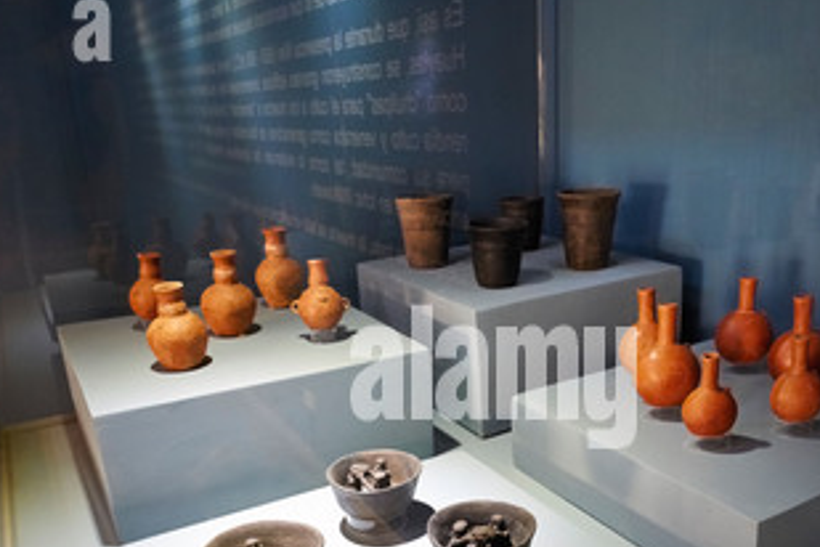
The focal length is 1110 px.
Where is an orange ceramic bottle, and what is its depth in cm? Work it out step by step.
Position in the image: (667, 365)
Edges: (664, 407), (672, 304)
Apparent span = √((672 − 664)² + (407 − 304)²) = 103 px
Real span ≈ 15.8 cm
Distance from the camera = focal length × real span / apparent span = 1110 × 15.8 / 103 = 170.3 cm
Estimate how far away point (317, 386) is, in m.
1.79
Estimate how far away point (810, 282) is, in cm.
192.8
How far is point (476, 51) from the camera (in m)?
2.34
